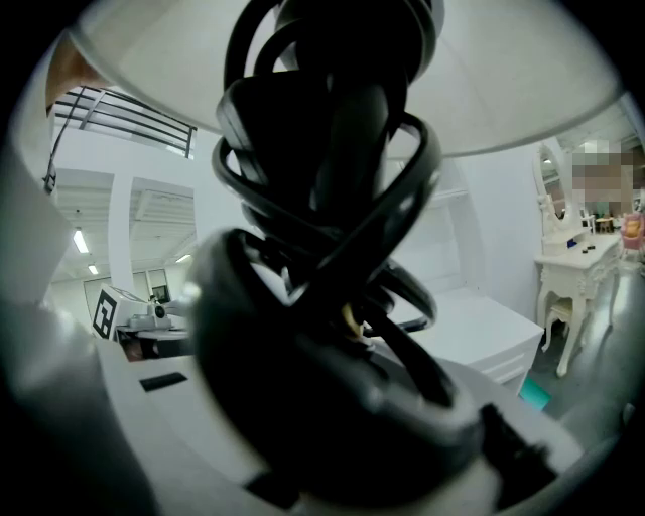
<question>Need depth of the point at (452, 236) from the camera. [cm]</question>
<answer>76.3cm</answer>
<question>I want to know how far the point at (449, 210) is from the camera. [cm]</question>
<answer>73.7cm</answer>
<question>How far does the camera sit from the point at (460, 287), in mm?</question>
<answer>737mm</answer>
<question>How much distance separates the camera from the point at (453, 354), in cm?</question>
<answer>36.7cm</answer>
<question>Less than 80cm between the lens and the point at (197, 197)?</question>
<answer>No</answer>
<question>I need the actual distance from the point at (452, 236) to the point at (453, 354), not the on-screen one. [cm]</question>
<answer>69.4cm</answer>
